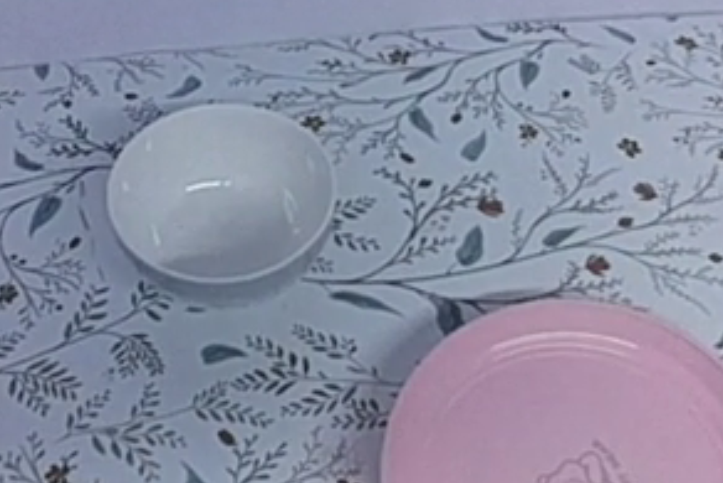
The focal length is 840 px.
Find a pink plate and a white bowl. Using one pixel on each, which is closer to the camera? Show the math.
Pink plate: at (583, 479), depth ≈ 38.0 cm
White bowl: at (219, 191), depth ≈ 45.5 cm
Depths: 38.0 < 45.5
Closer: pink plate
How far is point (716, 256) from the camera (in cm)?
50.0
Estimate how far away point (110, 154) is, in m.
0.500
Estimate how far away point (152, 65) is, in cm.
56.3
